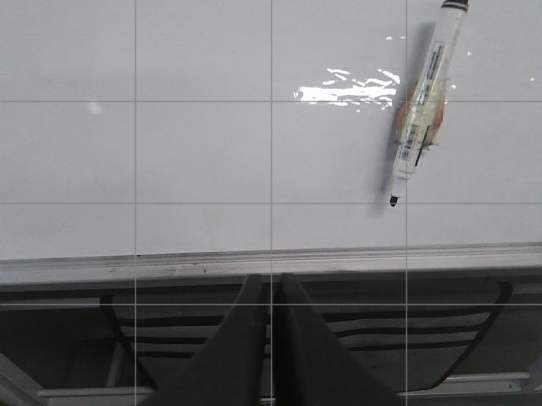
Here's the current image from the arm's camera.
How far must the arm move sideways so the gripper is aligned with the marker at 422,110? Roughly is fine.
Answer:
right: 97mm
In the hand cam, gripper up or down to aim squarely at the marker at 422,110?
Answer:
up
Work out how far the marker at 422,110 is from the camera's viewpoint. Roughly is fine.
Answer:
around 262mm
